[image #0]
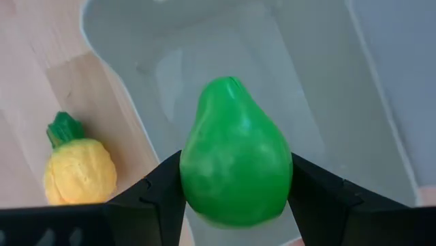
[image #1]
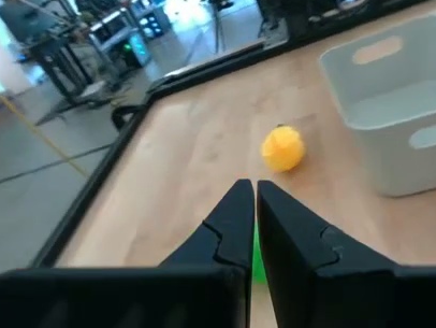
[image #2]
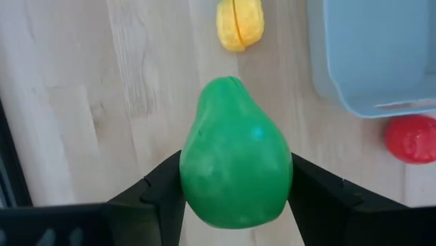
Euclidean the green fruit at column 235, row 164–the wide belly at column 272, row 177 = 1.4 cm
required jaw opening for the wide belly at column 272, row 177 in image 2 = 4.2 cm
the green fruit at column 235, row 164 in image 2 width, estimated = 4.2 cm
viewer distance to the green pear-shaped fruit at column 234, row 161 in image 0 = 7.3 cm
